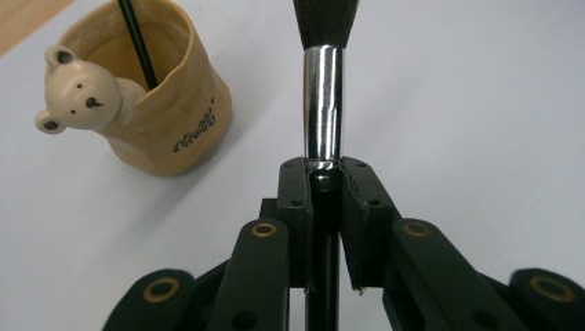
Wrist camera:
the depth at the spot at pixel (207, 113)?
Approximately 0.181 m
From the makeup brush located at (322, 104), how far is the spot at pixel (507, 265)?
Approximately 0.171 m
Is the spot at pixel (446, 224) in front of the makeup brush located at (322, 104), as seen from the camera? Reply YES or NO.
NO
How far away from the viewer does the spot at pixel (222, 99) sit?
Approximately 0.192 m
